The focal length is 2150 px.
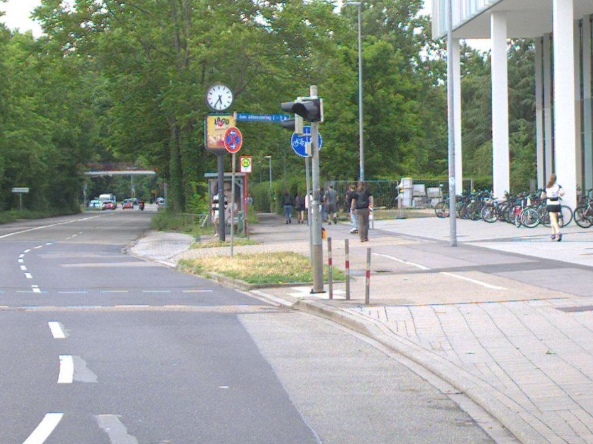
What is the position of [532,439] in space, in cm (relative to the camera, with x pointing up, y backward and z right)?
(-137, -1355, 149)

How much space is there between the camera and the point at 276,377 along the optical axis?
721 inches

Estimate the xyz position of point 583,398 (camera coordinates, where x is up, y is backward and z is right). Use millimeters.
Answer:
(-1279, -15660, 2091)

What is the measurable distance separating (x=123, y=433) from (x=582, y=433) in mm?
2942

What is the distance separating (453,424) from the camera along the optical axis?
47.8 ft

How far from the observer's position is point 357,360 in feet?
66.2

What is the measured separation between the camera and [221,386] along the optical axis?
57.3 feet

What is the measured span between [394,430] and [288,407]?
168 centimetres

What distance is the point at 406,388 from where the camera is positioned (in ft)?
56.9

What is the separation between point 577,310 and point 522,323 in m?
1.51

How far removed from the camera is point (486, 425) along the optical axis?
47.0ft

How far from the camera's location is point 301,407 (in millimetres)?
15441

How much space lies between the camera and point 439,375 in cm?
1854

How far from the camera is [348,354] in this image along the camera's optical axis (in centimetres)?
2107

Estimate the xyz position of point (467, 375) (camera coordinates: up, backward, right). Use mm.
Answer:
(-1297, -18199, 1446)
